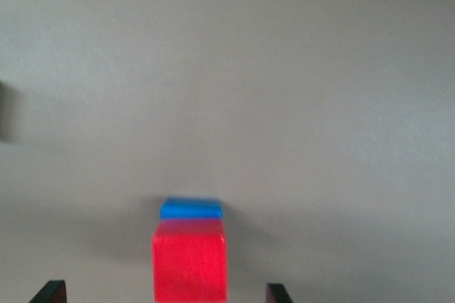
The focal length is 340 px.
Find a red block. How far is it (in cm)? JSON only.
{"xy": [190, 263], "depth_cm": 21.5}
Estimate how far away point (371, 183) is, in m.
0.310
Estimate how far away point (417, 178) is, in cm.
30.8
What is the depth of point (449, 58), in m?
0.296
